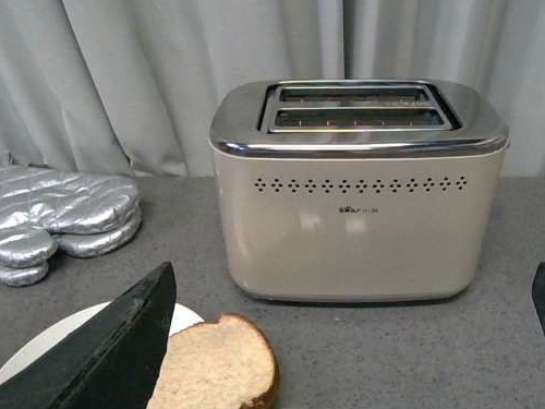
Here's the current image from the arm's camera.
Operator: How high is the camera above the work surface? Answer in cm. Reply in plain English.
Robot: It's 33.6 cm up.
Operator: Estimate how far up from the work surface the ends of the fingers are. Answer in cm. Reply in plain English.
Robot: The tips are 26.4 cm up.
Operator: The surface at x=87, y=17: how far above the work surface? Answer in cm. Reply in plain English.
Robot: It's 23.4 cm up.
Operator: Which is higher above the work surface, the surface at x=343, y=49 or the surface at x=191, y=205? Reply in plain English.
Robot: It's the surface at x=343, y=49.
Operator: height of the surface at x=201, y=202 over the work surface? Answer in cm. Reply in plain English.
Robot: It's 0.0 cm up.
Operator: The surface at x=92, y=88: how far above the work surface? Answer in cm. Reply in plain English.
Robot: Its height is 14.3 cm.
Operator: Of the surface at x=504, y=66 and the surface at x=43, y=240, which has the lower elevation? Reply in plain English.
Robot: It's the surface at x=43, y=240.
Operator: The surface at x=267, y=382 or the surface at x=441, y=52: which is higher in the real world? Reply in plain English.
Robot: The surface at x=441, y=52 is higher.
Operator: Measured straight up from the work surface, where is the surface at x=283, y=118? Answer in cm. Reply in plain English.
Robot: Its height is 18.1 cm.
